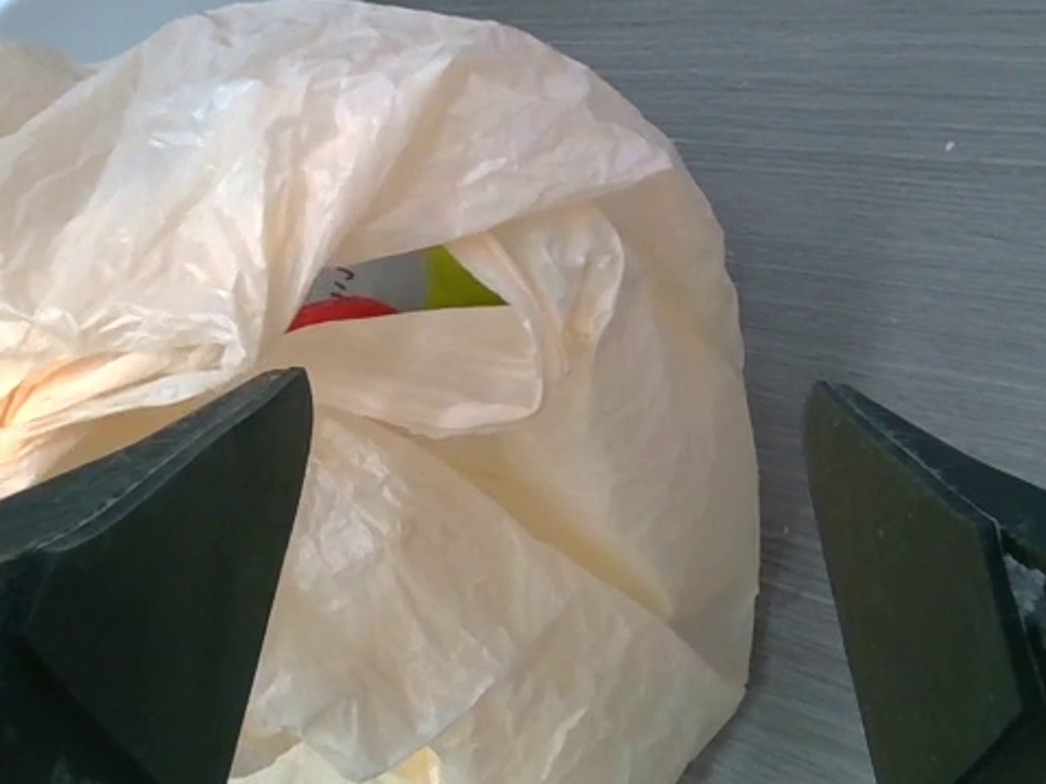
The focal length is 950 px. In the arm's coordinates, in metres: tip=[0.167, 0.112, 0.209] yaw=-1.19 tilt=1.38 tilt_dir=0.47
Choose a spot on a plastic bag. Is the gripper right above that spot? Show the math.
Plastic bag: at (62, 226)
Going straight down, the gripper lands at: (830, 600)
Offset right in the picture ~ -0.081 m
Offset up in the picture ~ 0.035 m
Picture right, in the arm's axes = (cos(yaw), sin(yaw)) = (cos(-1.19), sin(-1.19)) = (0.372, -0.928)
Picture up, in the arm's axes = (-sin(yaw), cos(yaw)) = (0.928, 0.372)
Move = offset right * picture right + offset up * picture up = -0.081 * (0.372, -0.928) + 0.035 * (0.928, 0.372) = (0.002, 0.088) m
Target = tip + move = (0.167, 0.112) + (0.002, 0.088) = (0.169, 0.200) m
Length of the move = sqrt(0.002**2 + 0.088**2) = 0.088 m
Lined up (within 0.02 m)? 0.088 >= 0.02, so no
